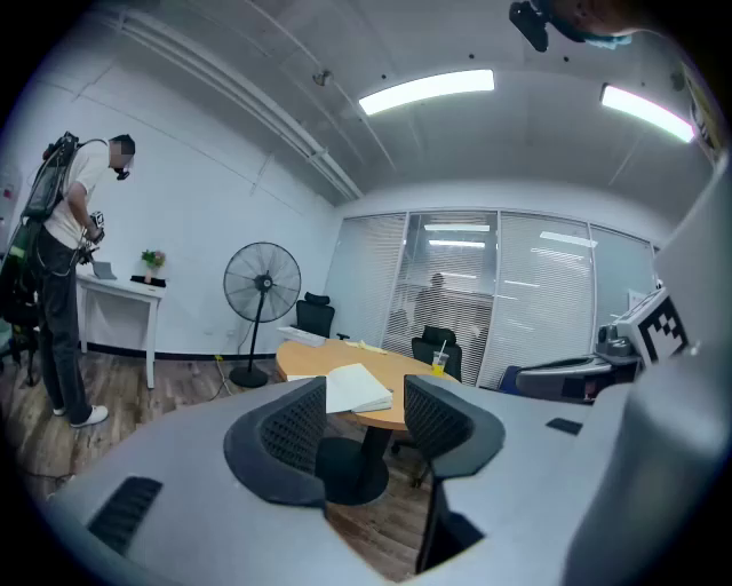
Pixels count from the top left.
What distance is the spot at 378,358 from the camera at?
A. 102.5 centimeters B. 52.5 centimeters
A.
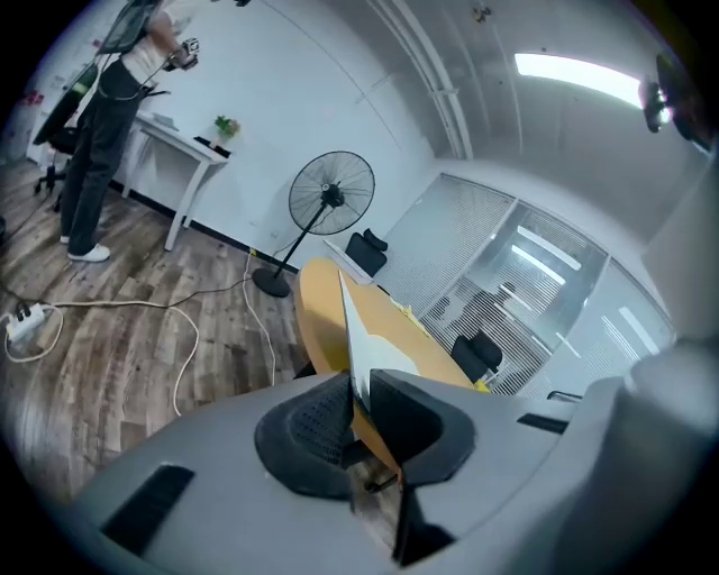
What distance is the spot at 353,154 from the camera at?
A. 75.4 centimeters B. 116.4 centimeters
B.
